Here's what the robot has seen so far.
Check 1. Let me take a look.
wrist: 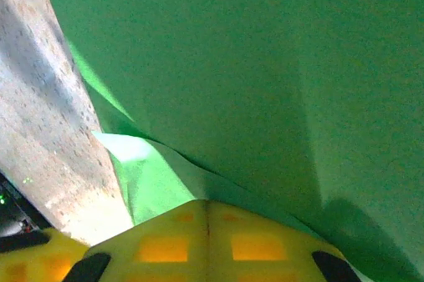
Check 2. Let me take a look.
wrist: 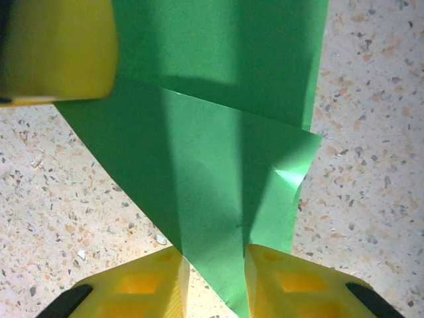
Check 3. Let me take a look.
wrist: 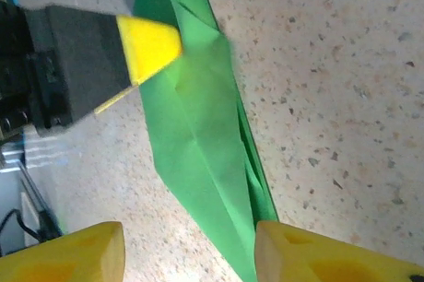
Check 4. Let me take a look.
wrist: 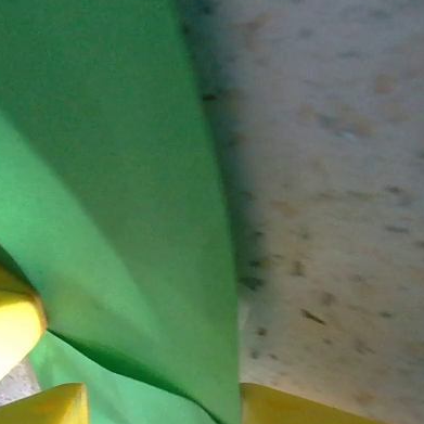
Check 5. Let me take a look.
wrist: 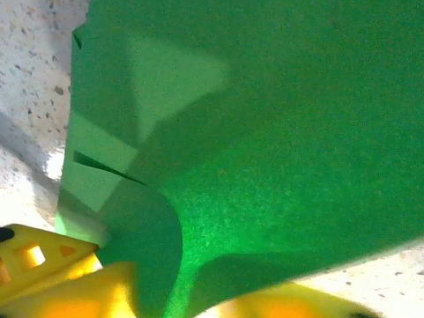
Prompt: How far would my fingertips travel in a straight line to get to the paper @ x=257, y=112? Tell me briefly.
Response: Distance is 4.9 cm.

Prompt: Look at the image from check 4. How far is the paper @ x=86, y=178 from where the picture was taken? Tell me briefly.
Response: Approximately 8.6 cm.

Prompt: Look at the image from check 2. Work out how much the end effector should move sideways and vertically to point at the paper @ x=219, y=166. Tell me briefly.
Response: Jog 0.1 cm to the right and 2.6 cm up.

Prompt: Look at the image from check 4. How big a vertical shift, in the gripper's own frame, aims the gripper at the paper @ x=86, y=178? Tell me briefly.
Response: 4.7 cm up in the tool frame.

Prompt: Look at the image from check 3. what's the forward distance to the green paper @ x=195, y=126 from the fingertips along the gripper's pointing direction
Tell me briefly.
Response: The green paper @ x=195, y=126 is 10.2 cm ahead.

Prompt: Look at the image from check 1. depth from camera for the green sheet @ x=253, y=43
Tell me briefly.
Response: Somewhere near 5.4 cm.

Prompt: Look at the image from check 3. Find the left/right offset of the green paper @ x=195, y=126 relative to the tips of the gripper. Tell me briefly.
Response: It comes to 0.5 cm to the right.

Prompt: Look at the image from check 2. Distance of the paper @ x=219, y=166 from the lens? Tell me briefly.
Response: Approximately 10.1 cm.

